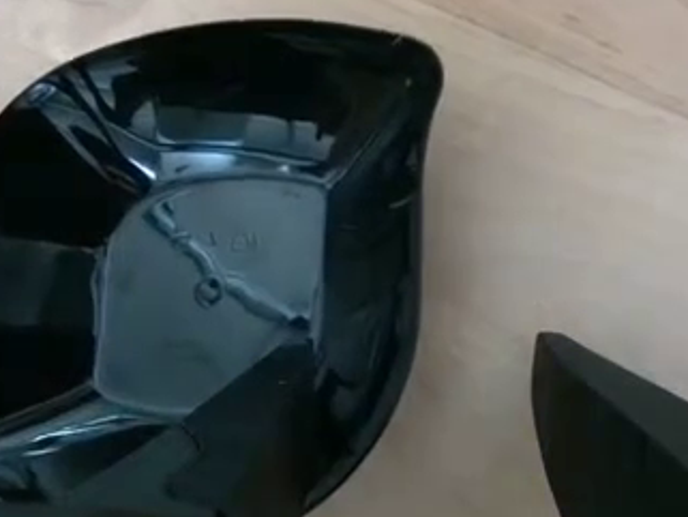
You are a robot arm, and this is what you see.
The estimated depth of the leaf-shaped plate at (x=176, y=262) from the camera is 12 cm.
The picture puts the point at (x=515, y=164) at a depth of 12 cm.
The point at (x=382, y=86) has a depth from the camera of 11 cm.
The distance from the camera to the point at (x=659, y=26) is 12 cm.
